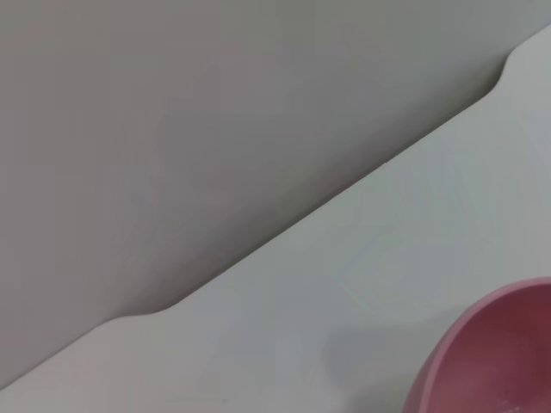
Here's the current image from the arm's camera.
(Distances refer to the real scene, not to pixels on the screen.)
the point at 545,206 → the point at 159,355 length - 29.0 cm
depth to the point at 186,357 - 37.5 cm
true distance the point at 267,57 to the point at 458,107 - 21.9 cm
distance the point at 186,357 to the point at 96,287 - 8.1 cm
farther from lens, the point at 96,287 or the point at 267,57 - the point at 96,287
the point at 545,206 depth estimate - 36.2 cm
